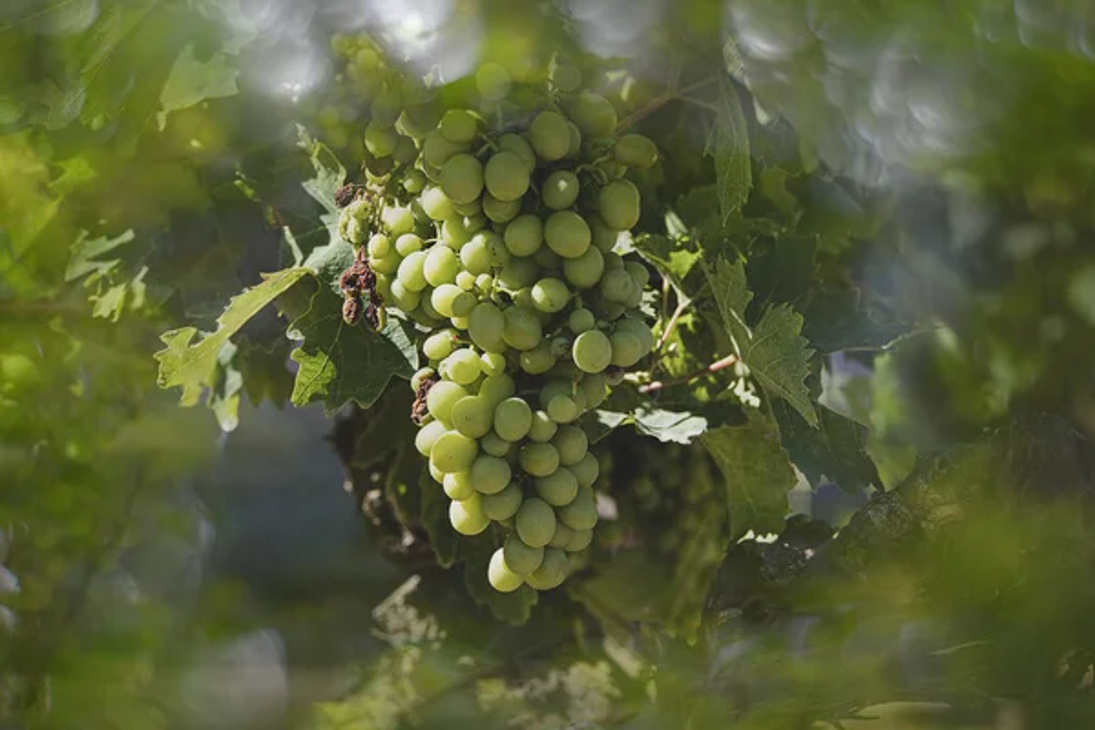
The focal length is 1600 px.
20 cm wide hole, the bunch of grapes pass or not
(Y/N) Y
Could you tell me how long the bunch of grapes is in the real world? about 18.5 cm
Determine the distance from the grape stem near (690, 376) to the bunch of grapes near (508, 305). about 13.0 cm
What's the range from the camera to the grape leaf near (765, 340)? about 61.2 cm
